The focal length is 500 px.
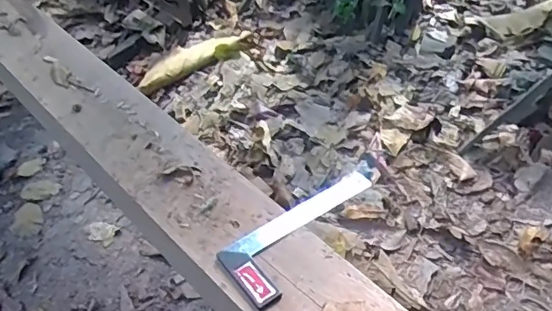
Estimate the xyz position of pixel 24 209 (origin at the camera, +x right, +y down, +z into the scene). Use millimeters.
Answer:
(-685, 150, 1387)

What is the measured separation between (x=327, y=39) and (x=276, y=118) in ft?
1.387

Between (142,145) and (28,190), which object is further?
(28,190)

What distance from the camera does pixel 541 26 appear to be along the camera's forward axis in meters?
1.684

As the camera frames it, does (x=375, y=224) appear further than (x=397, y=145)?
No

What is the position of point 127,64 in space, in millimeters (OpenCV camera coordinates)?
(-490, -299, 1692)

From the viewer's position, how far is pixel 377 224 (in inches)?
49.03

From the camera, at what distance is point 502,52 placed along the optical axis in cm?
162.8

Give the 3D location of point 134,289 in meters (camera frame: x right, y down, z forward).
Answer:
(-0.337, 0.319, 1.190)

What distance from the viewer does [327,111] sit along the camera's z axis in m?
1.505

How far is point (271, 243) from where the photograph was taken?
79.2cm

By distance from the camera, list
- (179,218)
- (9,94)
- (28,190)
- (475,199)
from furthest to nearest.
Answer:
1. (9,94)
2. (28,190)
3. (475,199)
4. (179,218)

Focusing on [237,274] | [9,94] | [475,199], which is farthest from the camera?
[9,94]

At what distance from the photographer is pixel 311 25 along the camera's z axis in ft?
5.959

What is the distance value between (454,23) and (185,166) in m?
1.236

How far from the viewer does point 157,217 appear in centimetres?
83.9

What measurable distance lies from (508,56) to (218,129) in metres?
0.954

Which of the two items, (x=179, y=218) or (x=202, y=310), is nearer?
(x=179, y=218)

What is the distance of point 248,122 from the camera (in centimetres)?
149.1

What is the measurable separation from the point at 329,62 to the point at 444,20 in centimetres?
45.2

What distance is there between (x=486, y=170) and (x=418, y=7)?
714mm

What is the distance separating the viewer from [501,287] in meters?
1.120

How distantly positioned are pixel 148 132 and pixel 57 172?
2.028 ft
